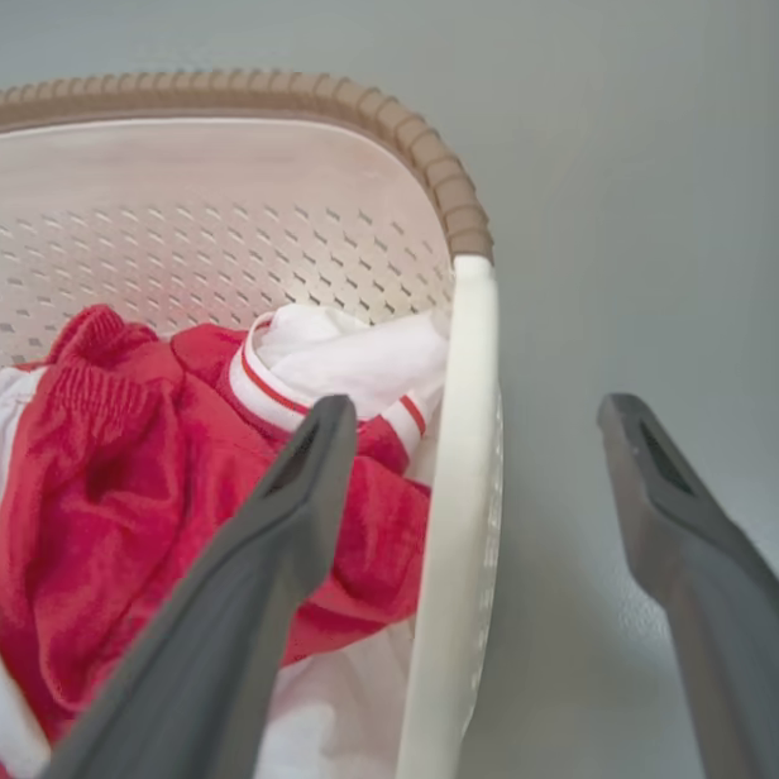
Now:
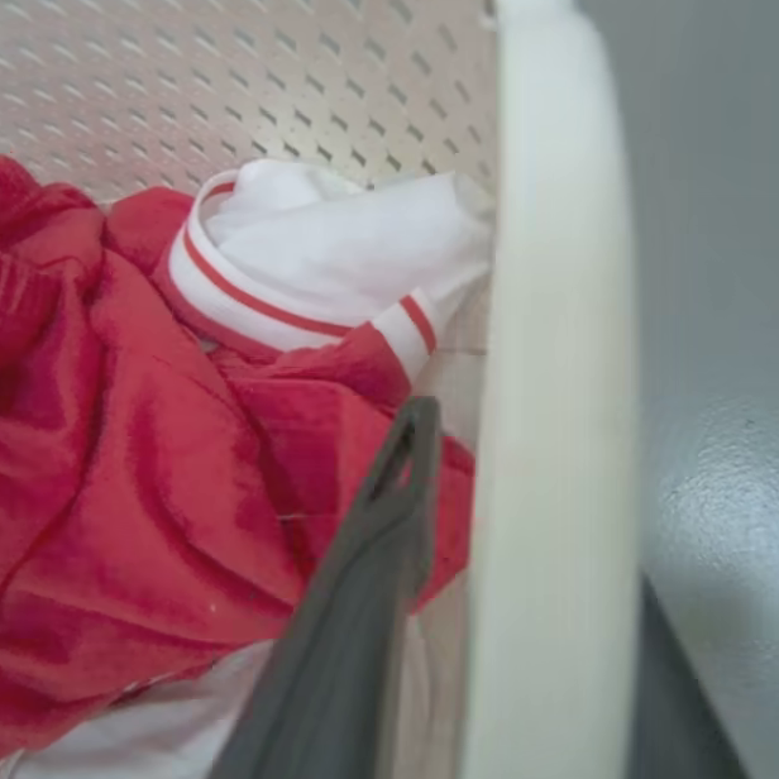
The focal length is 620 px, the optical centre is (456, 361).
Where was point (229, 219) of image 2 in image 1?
[275, 349]
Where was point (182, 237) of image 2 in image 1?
[239, 361]
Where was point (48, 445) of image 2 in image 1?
[159, 509]
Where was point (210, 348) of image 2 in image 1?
[261, 439]
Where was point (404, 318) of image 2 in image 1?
[403, 411]
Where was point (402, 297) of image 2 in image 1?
[401, 397]
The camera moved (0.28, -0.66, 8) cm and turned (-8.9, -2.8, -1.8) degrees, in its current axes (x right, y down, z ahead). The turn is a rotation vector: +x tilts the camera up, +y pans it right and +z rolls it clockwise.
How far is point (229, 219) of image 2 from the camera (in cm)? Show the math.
In image 1: (275, 349)
Lens distortion: small
With the camera's turn undone = (275, 349) rotated by (8.9, 2.8, 1.8) degrees = (307, 247)
Parallax in x = 307 - 229 = 78 px
Pixels from centre = 307 - 456 = -149 px
Depth = (focal length · move right - pixels from centre · move ahead) / parallax = (620 · 0.28 - (-149) · 8) / 78 = (173.6 - (-1192)) / 78 = 1365.6 / 78 = 17.5 cm
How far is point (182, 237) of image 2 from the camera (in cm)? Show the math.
In image 1: (239, 361)
Lens distortion: small
With the camera's turn undone = (239, 361) rotated by (8.9, 2.8, 1.8) degrees = (272, 258)
Parallax in x = 272 - 182 = 90 px
Pixels from centre = 272 - 456 = -184 px
Depth = (focal length · move right - pixels from centre · move ahead) / parallax = (620 · 0.28 - (-184) · 8) / 90 = (173.6 - (-1472)) / 90 = 1645.6 / 90 = 18.3 cm
